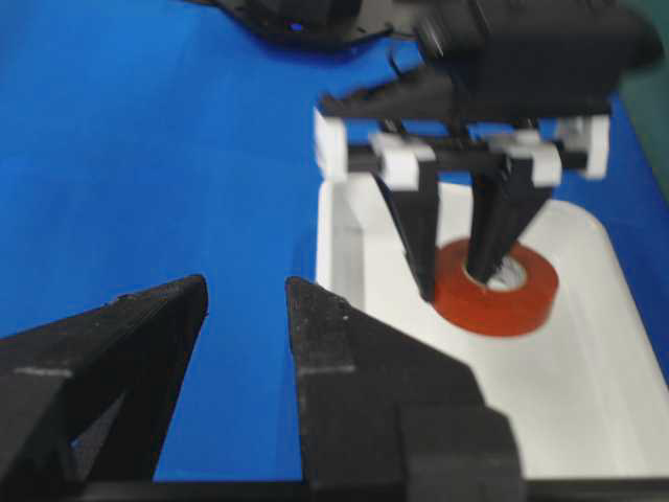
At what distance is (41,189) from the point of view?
0.492 meters

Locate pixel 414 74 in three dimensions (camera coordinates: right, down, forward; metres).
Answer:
(0.038, -0.083, 0.303)

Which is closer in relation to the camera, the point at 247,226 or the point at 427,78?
the point at 427,78

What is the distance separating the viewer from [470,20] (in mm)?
261

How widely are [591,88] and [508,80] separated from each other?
38mm

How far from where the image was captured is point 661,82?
0.675 meters

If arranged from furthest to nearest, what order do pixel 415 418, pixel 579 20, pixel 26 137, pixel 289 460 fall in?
pixel 26 137
pixel 289 460
pixel 579 20
pixel 415 418

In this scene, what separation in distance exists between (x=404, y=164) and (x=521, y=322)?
91 millimetres

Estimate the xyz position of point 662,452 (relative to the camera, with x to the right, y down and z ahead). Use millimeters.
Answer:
(193, 111, 394)

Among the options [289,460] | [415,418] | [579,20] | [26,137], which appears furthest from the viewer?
[26,137]

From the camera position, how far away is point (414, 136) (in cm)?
31.2

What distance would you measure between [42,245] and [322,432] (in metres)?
0.438

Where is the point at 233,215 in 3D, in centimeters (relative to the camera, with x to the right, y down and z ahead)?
(-7.2, -3.4, 51.0)

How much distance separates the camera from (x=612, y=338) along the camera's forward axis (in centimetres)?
46.0

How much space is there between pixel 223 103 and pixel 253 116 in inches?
1.22

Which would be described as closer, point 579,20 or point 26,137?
point 579,20

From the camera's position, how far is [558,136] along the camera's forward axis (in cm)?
32.9

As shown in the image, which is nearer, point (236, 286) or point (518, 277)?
point (518, 277)

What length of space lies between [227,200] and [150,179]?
0.062 meters

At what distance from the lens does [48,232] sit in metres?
0.464

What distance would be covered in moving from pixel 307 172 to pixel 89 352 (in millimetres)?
493

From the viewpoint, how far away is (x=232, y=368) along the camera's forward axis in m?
0.414

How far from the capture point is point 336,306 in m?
0.097
